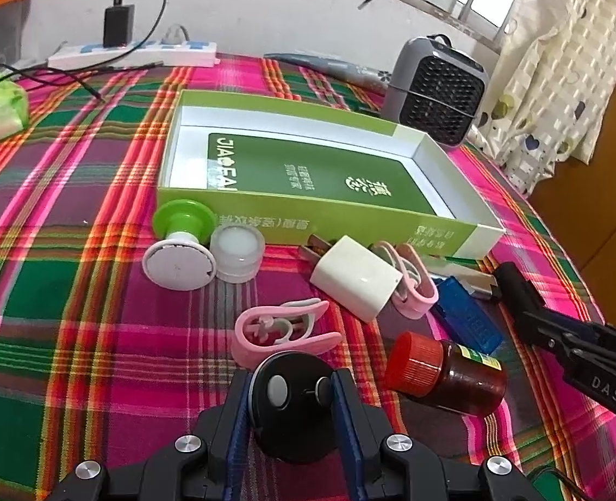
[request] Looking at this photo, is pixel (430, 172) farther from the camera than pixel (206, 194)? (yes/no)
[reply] yes
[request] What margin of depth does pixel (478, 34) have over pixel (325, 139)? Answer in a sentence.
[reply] The depth offset of pixel (478, 34) relative to pixel (325, 139) is 13.8 inches.
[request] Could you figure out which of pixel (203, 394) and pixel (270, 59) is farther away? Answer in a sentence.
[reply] From the camera's viewpoint, the farther of pixel (203, 394) and pixel (270, 59) is pixel (270, 59).
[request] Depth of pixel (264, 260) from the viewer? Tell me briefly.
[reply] The camera sees pixel (264, 260) at a depth of 7.1 inches.
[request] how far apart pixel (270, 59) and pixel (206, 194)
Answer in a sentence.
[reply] Measured in 3D, the distance from pixel (270, 59) to pixel (206, 194) is 18.6 inches.
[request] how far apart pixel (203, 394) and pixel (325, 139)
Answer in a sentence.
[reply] The real-world distance between pixel (203, 394) and pixel (325, 139) is approximately 9.9 inches.
